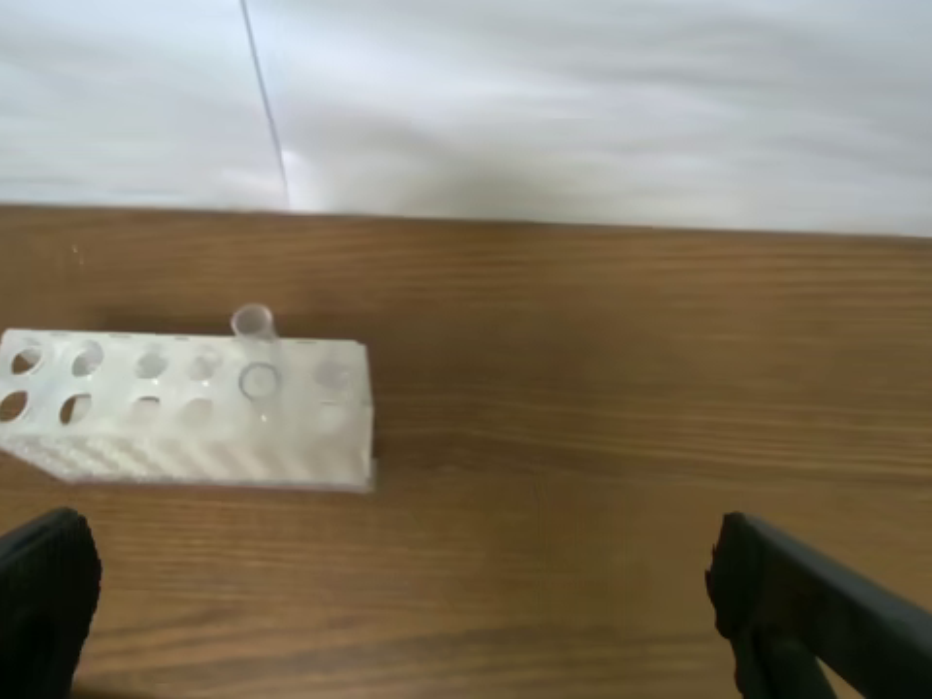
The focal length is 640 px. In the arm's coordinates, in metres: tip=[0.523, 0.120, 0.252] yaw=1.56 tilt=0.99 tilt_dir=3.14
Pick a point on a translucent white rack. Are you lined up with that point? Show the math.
Translucent white rack: at (113, 406)
Going straight down, the gripper lands at: (399, 653)
Gap right in the picture ≈ -0.136 m
Gap up in the picture ≈ 0.095 m
Picture right, in the arm's axes = (cos(yaw), sin(yaw)) = (cos(1.56), sin(1.56)) = (0.011, 1.000)
Picture up, in the arm's axes = (-sin(yaw), cos(yaw)) = (-1.000, 0.011)
Move = gap right × picture right + gap up × picture up = -0.136 × (0.011, 1.000) + 0.095 × (-1.000, 0.011) = (-0.096, -0.135) m
New position = tip + move = (0.523, 0.120) + (-0.096, -0.135) = (0.427, -0.015) m
Length of the move = √((-0.096)² + (-0.135)²) = 0.166 m
Lined up (within 0.02 m)? 0.166 ≥ 0.02, so no
